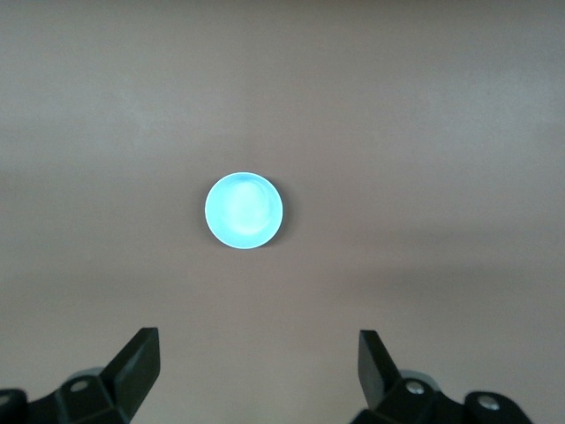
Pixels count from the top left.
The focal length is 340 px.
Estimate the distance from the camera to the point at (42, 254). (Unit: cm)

58.8

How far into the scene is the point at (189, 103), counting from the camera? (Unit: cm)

54.6

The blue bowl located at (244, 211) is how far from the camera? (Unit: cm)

56.6

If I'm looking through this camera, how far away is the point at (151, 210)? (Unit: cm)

57.4

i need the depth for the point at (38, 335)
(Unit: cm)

61.1

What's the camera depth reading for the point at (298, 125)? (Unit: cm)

54.9

